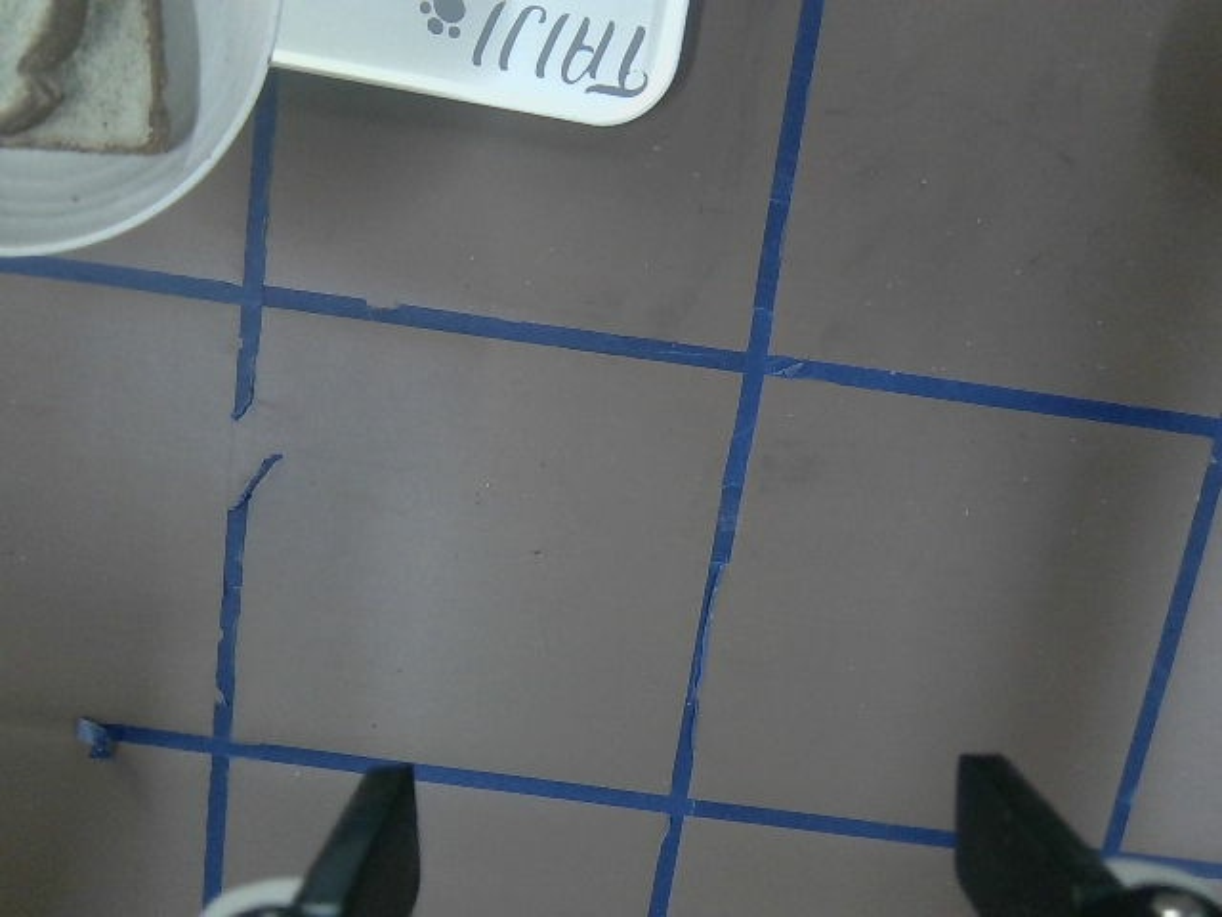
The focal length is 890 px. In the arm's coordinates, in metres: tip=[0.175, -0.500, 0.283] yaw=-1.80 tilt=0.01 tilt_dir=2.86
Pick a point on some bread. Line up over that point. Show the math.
Bread: pixel (83, 65)
Spot straight below the gripper: (640, 505)
Error right in the image ≈ -0.216 m
Error up in the image ≈ 0.193 m
Image right, in the arm's axes = (cos(yaw), sin(yaw)) = (cos(-1.80), sin(-1.80)) = (-0.227, -0.974)
Image up, in the arm's axes = (-sin(yaw), cos(yaw)) = (0.974, -0.227)
Move = error right × image right + error up × image up = -0.216 × (-0.227, -0.974) + 0.193 × (0.974, -0.227) = (0.237, 0.167) m
Goal = tip + move = (0.175, -0.500) + (0.237, 0.167) = (0.412, -0.333) m
Length of the move = √(0.237² + 0.167²) = 0.290 m
Lined up before the move (within 0.02 m)? 0.290 ≥ 0.02, so no
